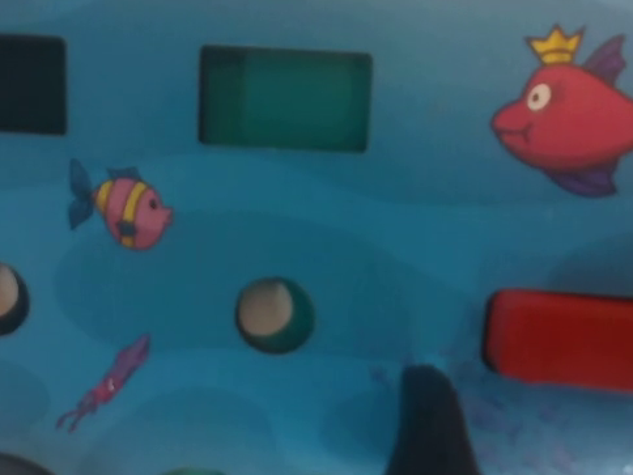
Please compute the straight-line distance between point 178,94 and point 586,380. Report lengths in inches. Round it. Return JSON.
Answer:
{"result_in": 3}
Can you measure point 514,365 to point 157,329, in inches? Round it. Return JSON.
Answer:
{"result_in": 2}
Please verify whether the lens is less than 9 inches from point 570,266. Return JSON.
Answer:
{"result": true}
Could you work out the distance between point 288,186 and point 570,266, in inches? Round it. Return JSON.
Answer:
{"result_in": 2}
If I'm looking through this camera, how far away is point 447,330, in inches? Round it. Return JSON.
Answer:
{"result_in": 5}
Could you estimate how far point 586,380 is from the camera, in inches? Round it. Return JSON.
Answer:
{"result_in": 5}
